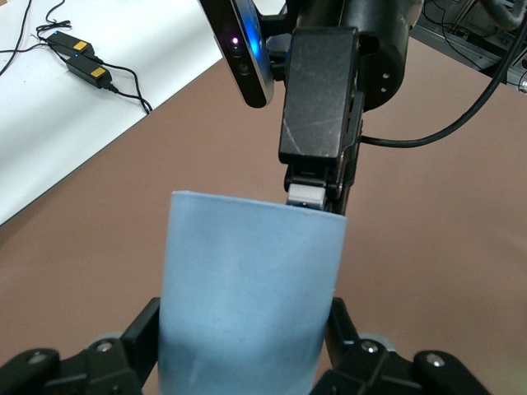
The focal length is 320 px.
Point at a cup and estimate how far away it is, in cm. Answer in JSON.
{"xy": [251, 265], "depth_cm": 10.8}
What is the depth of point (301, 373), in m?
0.121
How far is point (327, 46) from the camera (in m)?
0.149
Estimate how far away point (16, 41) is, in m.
0.810
